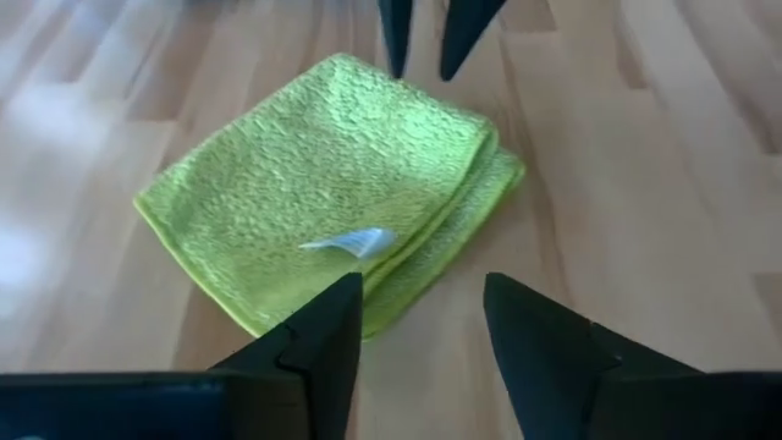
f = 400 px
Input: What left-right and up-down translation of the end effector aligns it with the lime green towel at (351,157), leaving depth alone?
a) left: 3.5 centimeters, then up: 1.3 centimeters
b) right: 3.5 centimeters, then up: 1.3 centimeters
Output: a
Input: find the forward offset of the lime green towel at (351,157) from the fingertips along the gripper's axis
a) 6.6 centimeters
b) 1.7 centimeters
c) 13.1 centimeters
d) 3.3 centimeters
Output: c
